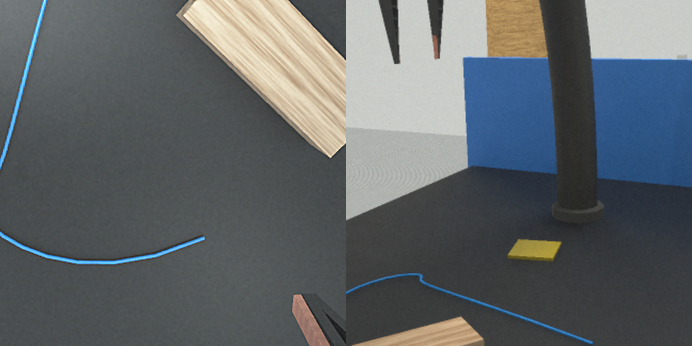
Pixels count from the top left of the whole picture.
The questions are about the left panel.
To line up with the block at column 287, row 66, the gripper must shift right.
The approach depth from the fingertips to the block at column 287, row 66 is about twenty-six centimetres.
